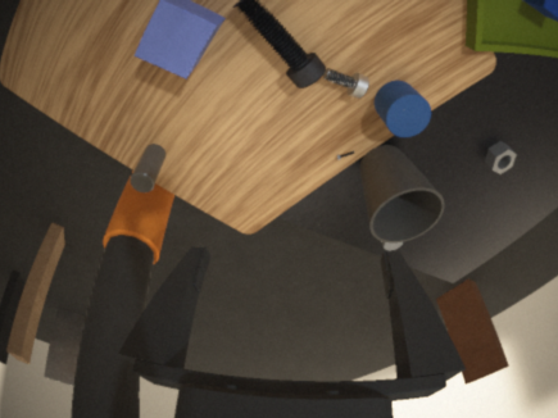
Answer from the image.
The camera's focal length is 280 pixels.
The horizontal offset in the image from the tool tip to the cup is 11.1 centimetres right.
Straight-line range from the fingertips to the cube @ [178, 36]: 16.7 centimetres.
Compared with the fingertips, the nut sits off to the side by 24.8 centimetres right.
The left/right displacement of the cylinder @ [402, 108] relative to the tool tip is 8.6 centimetres right.
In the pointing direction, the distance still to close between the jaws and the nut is 20.2 centimetres.
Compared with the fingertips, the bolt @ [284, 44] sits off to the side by 1.5 centimetres left.
